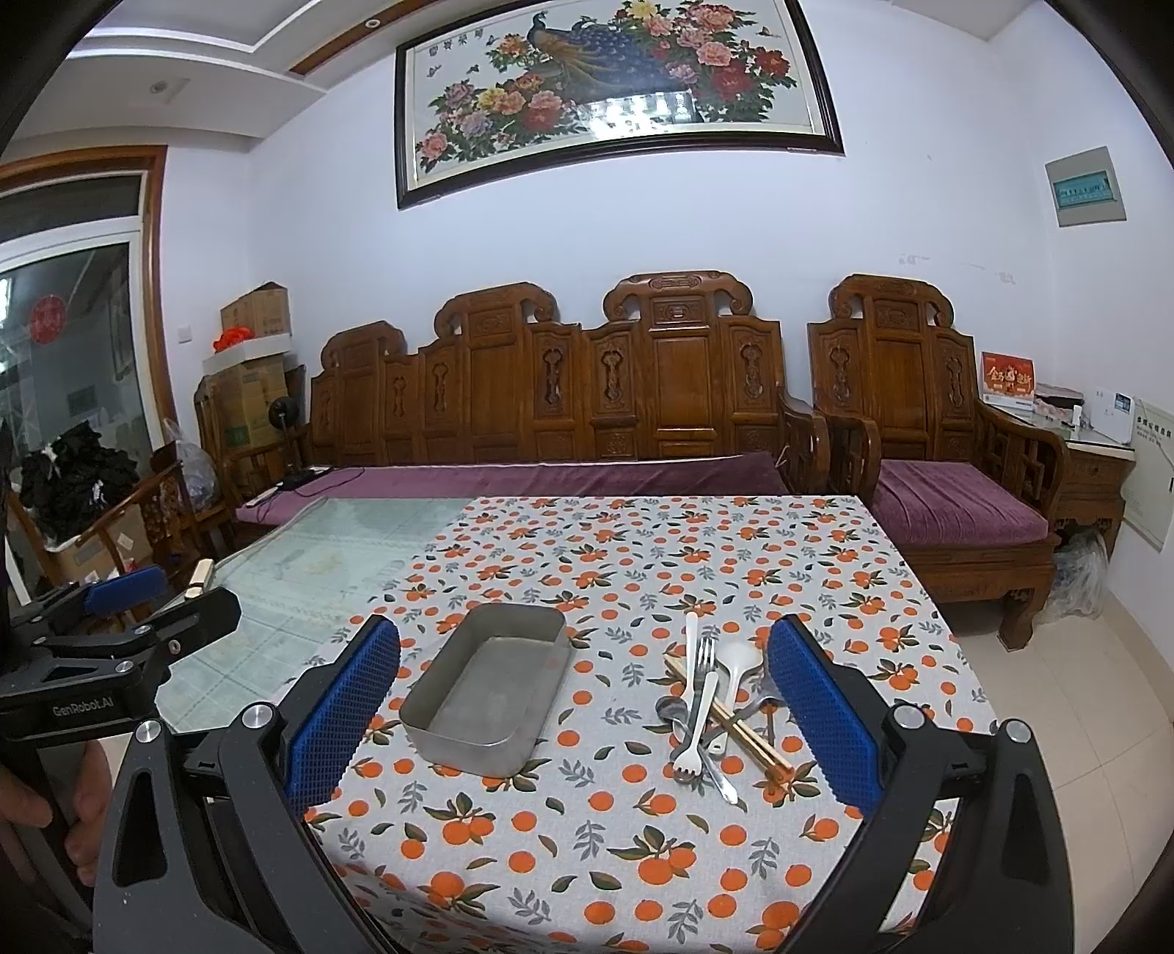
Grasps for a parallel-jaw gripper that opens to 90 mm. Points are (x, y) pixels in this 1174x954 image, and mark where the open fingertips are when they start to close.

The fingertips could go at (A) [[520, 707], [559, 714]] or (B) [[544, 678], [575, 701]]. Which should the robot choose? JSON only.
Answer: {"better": "A", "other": "off_balance"}

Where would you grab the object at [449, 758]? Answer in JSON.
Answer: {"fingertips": [[518, 707], [551, 743]]}

